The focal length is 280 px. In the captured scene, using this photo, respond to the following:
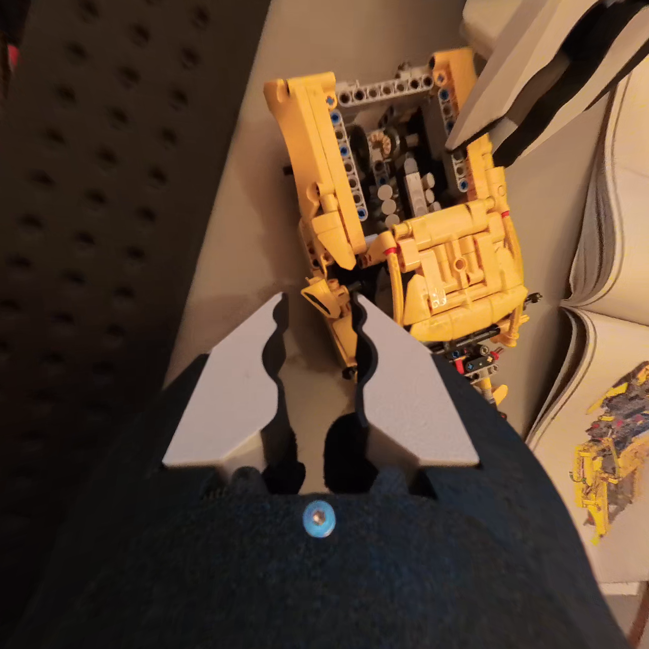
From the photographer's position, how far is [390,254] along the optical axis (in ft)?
0.427

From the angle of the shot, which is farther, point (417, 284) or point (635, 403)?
point (635, 403)

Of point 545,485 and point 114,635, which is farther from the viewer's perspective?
point 545,485

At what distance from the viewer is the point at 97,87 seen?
0.139m

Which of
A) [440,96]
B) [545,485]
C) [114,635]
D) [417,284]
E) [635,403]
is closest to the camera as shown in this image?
[114,635]

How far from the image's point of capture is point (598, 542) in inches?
10.52

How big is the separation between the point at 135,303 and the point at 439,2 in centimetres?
27.7

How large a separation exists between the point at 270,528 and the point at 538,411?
0.274 m

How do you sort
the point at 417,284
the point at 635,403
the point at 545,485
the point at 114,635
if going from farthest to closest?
the point at 635,403, the point at 417,284, the point at 545,485, the point at 114,635

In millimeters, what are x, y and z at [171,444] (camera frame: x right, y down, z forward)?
(-36, 28, 66)

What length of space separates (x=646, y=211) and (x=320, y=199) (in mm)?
264

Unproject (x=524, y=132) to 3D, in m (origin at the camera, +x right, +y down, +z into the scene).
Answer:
(0.118, -0.114, 0.165)

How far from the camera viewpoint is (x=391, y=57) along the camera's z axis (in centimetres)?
18.7

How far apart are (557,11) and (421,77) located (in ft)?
0.183

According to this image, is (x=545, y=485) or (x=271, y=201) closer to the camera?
(x=545, y=485)

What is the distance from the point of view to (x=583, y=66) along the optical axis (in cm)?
14.9

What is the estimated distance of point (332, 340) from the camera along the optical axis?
0.186 meters

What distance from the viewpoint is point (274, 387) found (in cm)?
8.1

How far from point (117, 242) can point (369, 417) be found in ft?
0.514

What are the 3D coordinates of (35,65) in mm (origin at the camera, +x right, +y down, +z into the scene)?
(-137, -123, 133)

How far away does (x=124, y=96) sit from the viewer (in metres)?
0.141

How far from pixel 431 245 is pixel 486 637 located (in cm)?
12.9

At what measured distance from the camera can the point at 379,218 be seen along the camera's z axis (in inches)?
6.31
